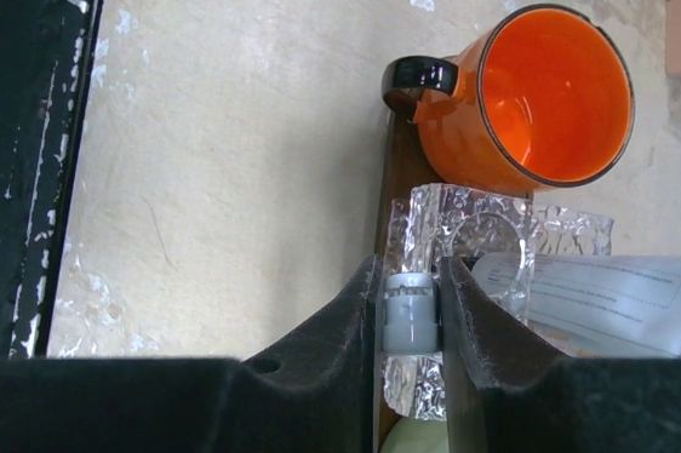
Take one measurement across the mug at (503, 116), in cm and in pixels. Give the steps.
Physical span ≈ 11.2 cm
Endpoints: (423, 150), (625, 66)
Apparent span = √((625 − 423)² + (150 − 66)²) = 219 px
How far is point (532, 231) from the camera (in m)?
0.25
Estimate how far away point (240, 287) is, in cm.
29.4
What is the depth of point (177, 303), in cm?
28.1
